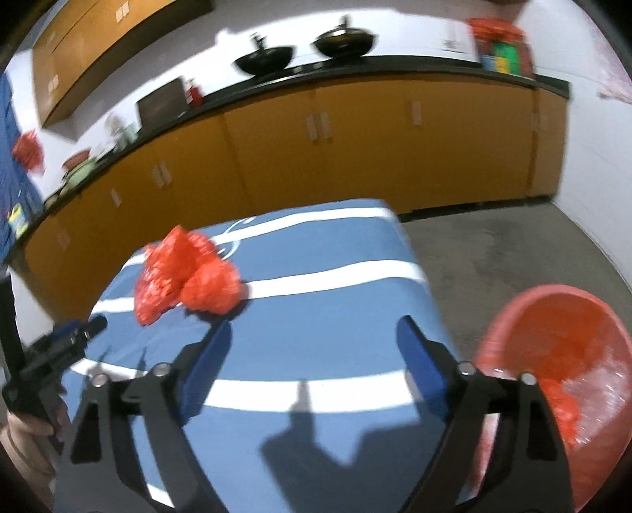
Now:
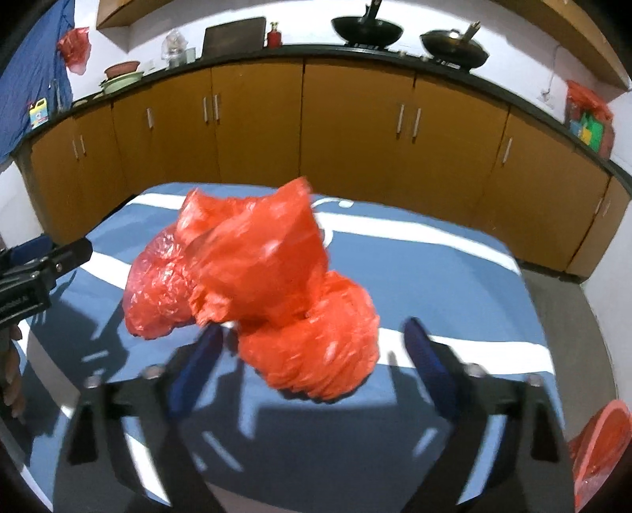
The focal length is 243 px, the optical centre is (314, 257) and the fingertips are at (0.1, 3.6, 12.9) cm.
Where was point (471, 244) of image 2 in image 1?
[334, 211]
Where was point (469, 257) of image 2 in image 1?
[328, 221]
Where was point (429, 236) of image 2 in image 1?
[299, 219]
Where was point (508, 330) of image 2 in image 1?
[354, 257]
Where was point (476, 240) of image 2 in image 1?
[341, 207]
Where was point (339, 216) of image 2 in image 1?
[243, 230]
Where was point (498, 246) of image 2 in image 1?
[365, 204]
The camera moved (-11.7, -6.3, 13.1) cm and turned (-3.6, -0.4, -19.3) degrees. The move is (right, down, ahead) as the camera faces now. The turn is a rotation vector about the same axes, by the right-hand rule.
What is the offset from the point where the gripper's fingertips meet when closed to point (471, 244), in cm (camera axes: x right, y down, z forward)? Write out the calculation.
In image 1: (334, 211)
Lens distortion: too large to triangulate
Depth ≈ 23.2 cm
Right of the camera ≈ 17.7 cm
Down from the camera ≈ -1.5 cm
From the fingertips = (right, down, depth) - fingertips = (17.7, -1.5, 23.2) - (0.1, 3.6, 12.9) = (17.6, -5.1, 10.3) cm
Between the fingers? no
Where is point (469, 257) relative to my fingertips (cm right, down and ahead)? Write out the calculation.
In image 1: (328, 221)
Lens distortion: too large to triangulate
Depth ≈ 21.5 cm
Right of the camera ≈ 16.1 cm
Down from the camera ≈ -0.1 cm
From the fingertips = (right, down, depth) - fingertips = (16.1, -0.1, 21.5) - (0.1, 3.6, 12.9) = (16.0, -3.7, 8.6) cm
Between the fingers? no
